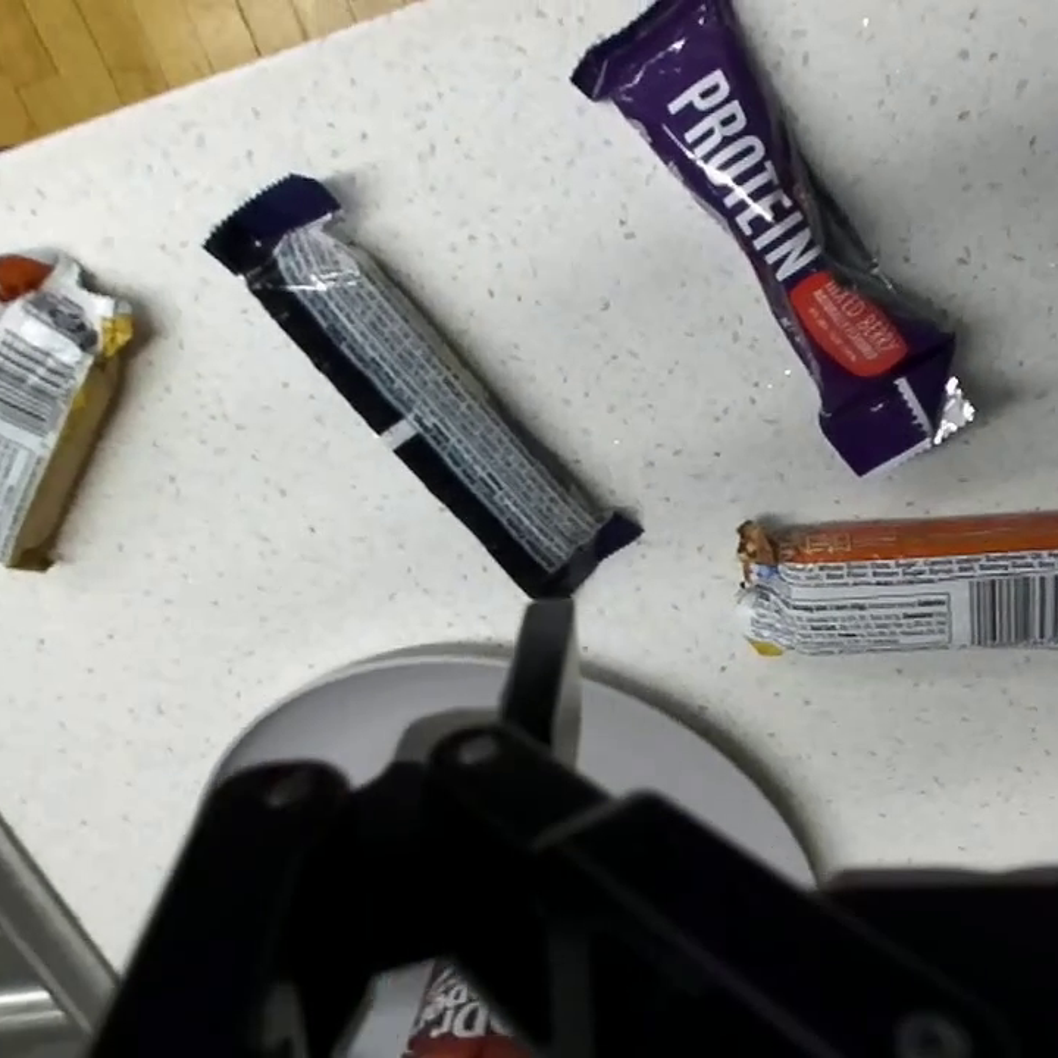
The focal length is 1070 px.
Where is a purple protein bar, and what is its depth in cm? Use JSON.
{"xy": [773, 221], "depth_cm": 28.7}
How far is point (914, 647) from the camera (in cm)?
34.9
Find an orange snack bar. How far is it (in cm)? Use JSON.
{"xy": [936, 585], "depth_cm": 33.9}
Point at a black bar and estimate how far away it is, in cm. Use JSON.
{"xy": [435, 397], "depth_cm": 33.6}
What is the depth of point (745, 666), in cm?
39.3
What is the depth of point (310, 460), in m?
0.375
